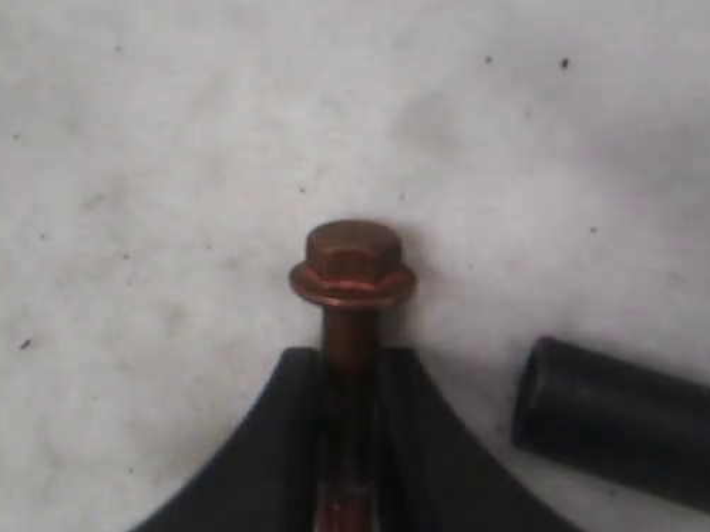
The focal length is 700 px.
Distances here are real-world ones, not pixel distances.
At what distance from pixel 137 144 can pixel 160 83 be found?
0.039ft

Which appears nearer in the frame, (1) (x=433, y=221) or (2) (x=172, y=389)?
(1) (x=433, y=221)

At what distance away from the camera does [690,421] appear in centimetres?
10.1

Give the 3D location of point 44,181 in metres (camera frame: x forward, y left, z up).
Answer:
(0.131, 0.058, 0.016)

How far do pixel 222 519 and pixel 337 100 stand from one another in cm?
6.8

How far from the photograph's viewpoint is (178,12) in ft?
0.381

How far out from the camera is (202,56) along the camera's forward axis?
0.117 meters

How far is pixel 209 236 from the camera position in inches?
4.95

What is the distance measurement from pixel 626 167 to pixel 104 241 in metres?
0.092

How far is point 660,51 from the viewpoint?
0.331 feet

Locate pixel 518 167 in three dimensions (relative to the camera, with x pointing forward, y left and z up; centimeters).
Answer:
(11.0, -2.6, 1.6)

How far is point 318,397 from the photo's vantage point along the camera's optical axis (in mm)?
109

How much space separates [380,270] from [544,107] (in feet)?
0.117

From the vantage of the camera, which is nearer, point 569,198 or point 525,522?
point 525,522

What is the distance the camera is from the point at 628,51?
0.102 metres

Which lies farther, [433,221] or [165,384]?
[165,384]

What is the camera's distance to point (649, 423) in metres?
0.102

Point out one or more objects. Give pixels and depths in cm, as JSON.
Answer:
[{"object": "copper-coloured flanged bolt", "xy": [352, 270], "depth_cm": 10.7}, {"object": "black sleeve", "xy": [646, 430], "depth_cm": 10.2}]
